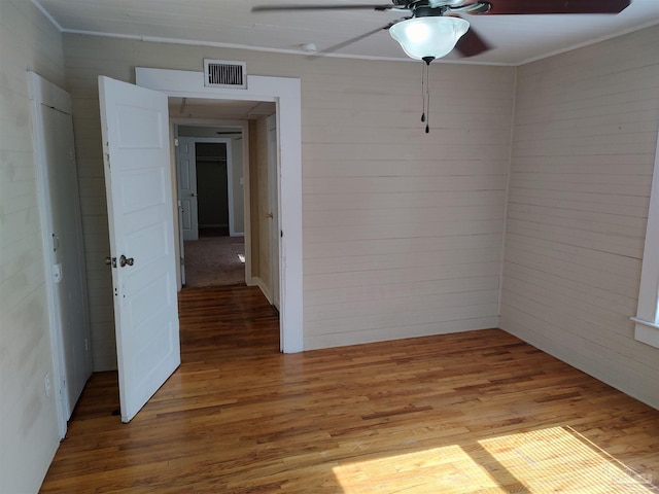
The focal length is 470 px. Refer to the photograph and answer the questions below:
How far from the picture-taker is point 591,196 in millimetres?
3289

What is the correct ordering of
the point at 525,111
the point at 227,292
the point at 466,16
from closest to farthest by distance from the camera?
the point at 466,16 → the point at 525,111 → the point at 227,292

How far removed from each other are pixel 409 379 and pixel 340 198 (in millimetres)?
1469

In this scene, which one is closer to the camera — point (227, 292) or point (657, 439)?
point (657, 439)

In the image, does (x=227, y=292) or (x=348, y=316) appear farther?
(x=227, y=292)

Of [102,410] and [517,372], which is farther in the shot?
[517,372]

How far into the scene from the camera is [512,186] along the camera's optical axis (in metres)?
4.07

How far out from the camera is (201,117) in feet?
17.9

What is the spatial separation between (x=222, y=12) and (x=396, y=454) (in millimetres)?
2569

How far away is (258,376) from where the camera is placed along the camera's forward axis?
11.1 feet

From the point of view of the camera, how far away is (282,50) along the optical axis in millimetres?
3389

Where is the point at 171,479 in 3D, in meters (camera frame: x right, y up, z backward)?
(-0.76, -1.12, -2.26)

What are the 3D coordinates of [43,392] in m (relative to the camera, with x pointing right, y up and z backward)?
(-1.41, -0.72, -2.32)

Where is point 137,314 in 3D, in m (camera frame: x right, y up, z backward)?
(-1.15, -0.40, -2.81)

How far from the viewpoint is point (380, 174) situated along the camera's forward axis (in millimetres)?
3789

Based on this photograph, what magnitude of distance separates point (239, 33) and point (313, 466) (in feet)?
8.51

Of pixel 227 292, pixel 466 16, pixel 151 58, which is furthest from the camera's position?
pixel 227 292

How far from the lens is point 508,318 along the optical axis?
425 centimetres

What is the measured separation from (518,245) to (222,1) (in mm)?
3003

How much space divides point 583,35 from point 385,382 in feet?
8.70

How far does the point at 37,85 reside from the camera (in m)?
2.36

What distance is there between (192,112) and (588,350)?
4368 millimetres

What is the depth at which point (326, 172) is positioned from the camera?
3.66 meters
